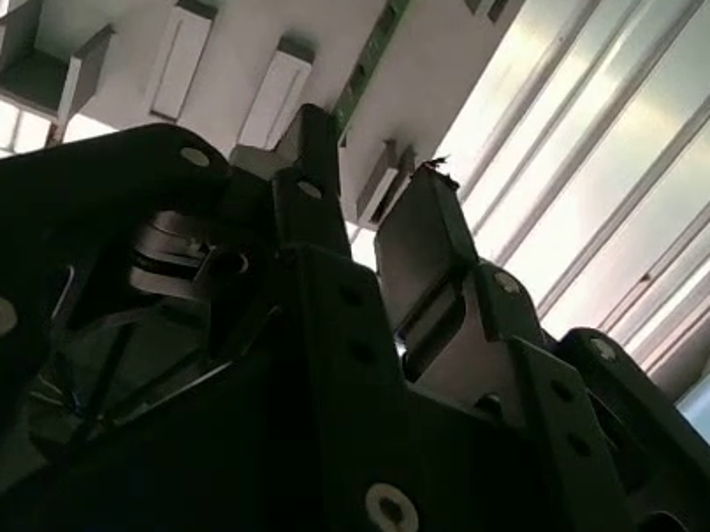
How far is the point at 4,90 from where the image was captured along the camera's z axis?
28.0cm

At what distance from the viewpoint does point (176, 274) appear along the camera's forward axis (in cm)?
10.7

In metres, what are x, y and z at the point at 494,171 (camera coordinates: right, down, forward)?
(0.070, -0.048, 0.352)

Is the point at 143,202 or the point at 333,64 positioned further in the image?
the point at 333,64

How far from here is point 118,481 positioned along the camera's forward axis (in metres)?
0.06

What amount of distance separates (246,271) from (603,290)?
1.071 feet

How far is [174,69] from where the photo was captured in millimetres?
303

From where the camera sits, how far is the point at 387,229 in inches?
6.18

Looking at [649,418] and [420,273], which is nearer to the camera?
[649,418]

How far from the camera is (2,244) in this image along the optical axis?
74mm

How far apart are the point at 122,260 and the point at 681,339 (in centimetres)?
38.7

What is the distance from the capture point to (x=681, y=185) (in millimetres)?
355

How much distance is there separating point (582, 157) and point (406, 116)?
0.09m

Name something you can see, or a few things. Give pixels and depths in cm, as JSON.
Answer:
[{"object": "ram", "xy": [376, 41], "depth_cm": 30.2}]

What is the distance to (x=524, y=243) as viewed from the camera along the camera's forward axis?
377mm

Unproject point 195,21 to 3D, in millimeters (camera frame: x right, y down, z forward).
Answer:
(-68, -105, 289)

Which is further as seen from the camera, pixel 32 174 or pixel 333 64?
pixel 333 64

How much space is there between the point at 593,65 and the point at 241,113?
0.540 feet
